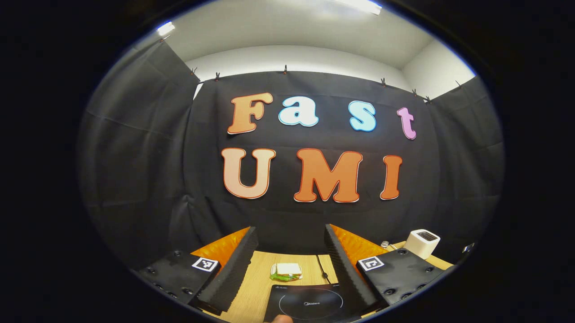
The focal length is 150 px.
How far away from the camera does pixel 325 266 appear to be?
0.514 metres

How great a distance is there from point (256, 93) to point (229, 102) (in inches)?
8.14

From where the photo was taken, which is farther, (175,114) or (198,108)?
(198,108)

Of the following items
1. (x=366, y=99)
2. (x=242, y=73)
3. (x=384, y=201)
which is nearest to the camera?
(x=384, y=201)

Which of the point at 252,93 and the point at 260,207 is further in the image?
the point at 252,93

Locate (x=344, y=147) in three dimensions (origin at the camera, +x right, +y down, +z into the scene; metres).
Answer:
(0.304, -0.095, 0.715)

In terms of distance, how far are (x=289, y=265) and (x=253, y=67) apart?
5.739 ft

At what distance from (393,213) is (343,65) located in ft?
4.935

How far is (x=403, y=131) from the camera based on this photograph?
67.9 centimetres

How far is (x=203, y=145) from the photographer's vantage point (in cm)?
80.8

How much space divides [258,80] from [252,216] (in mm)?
1070

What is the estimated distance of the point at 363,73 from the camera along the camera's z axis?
1.006 meters

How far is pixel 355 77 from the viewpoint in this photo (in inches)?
32.46

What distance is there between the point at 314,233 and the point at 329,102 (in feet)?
2.851

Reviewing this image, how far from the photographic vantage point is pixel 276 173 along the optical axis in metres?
0.738

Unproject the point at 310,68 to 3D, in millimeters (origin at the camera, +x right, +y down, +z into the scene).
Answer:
(219, -992, 1039)

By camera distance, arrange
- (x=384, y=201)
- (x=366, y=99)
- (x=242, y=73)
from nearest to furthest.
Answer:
1. (x=384, y=201)
2. (x=366, y=99)
3. (x=242, y=73)

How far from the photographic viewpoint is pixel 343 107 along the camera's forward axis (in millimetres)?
765

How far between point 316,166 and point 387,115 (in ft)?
2.057

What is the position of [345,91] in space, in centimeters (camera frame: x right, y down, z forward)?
(39.1, -54.4, 79.5)

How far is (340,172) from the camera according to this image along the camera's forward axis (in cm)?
69.4

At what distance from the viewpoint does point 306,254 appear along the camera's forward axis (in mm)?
674
